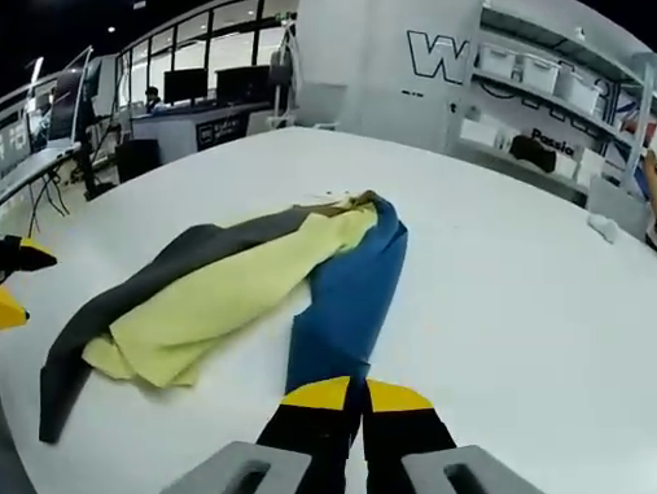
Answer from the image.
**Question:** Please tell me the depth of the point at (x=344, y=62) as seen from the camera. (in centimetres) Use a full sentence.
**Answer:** From the lens, the point at (x=344, y=62) is about 200.5 centimetres away.

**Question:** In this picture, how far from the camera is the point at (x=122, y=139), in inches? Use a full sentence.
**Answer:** Looking through the camera, the point at (x=122, y=139) is about 88.2 inches away.

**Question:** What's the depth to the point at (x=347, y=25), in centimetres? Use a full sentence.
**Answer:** Relative to the camera, the point at (x=347, y=25) sits at a depth of 182.5 centimetres.

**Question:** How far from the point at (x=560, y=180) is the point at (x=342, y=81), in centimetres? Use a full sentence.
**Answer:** The 3D distance between the point at (x=342, y=81) and the point at (x=560, y=180) comes to 194.4 centimetres.

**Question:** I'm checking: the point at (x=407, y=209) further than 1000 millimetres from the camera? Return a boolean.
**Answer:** False

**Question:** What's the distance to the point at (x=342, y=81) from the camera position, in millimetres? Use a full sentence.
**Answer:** The estimated depth of the point at (x=342, y=81) from the camera is 2083 millimetres.

